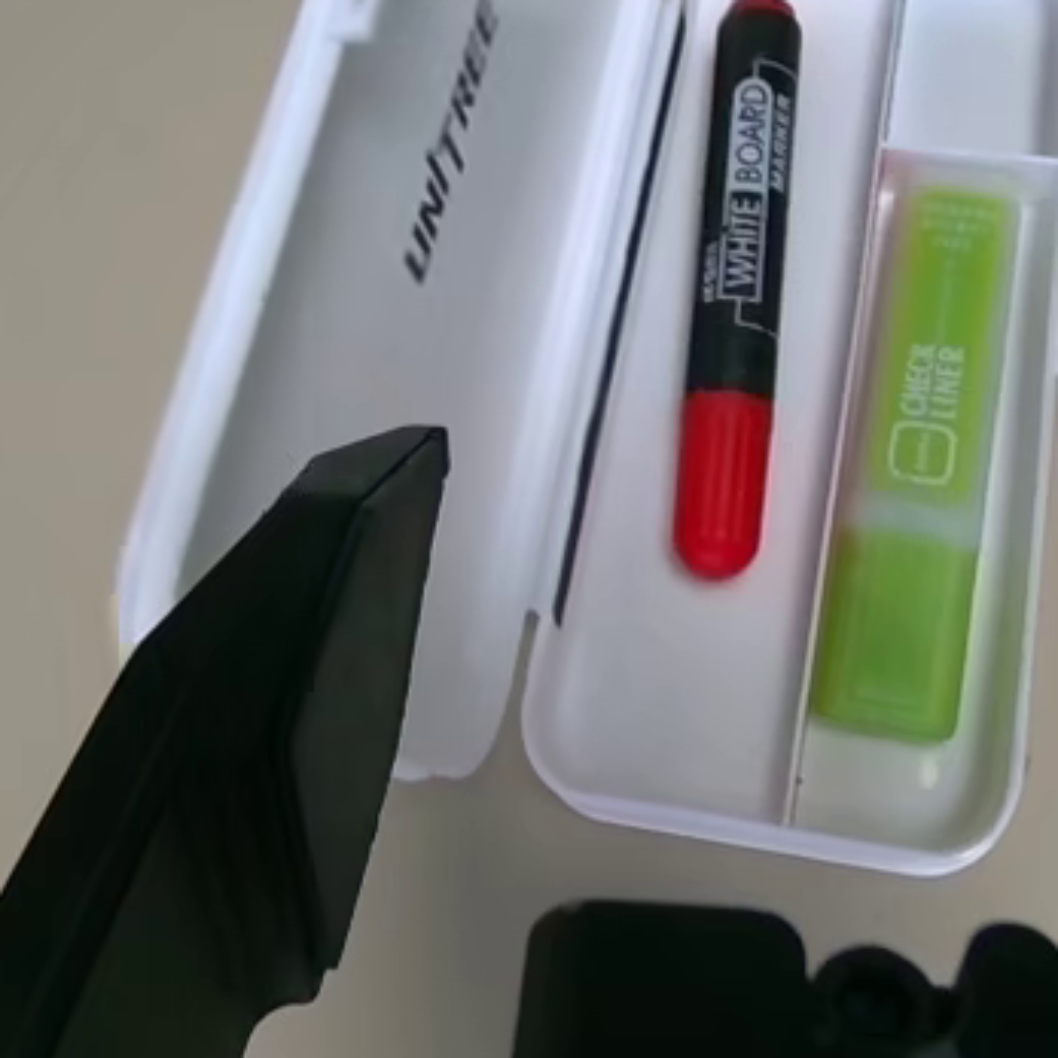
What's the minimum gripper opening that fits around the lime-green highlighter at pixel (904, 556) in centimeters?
2.5 cm
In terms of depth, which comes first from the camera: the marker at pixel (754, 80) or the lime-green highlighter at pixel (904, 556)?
the lime-green highlighter
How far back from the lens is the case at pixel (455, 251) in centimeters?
20.3 cm
